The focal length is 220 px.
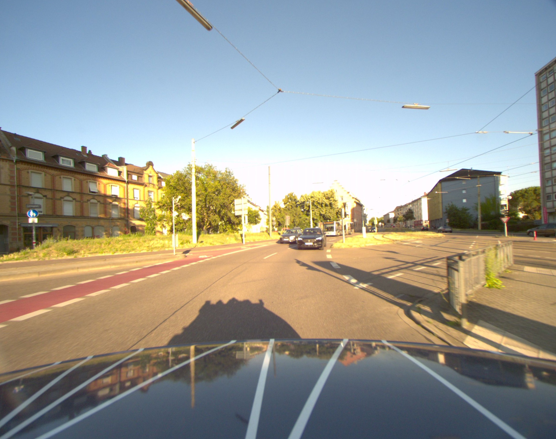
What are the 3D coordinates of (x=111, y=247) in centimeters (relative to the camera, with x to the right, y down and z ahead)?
(-1123, 189, 1426)

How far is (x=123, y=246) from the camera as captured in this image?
1487cm

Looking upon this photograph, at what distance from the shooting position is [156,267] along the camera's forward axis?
9585mm

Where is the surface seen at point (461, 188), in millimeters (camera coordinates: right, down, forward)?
(54329, -8960, 66774)

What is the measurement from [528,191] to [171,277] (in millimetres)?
86404

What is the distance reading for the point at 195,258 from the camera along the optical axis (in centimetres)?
1261

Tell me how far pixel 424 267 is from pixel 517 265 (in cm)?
408

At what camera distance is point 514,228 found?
120ft

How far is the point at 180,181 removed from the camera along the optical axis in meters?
29.9

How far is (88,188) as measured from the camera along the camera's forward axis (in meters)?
32.4

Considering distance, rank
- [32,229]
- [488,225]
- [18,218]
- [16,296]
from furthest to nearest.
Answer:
[488,225] > [32,229] > [18,218] > [16,296]

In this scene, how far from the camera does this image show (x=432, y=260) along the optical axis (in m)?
11.0

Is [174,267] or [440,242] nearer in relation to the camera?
[174,267]

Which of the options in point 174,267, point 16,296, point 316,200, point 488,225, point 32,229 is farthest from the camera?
point 316,200

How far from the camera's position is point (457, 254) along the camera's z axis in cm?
1288

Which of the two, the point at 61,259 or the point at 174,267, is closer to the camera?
the point at 174,267

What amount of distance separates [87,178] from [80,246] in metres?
26.3

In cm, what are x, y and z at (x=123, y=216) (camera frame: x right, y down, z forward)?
(-2667, -44, 3676)

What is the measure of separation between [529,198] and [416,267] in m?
77.3

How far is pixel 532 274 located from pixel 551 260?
4.69m

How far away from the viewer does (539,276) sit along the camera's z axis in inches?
284

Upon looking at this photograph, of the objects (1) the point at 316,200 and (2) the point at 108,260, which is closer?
(2) the point at 108,260

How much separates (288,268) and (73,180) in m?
37.9
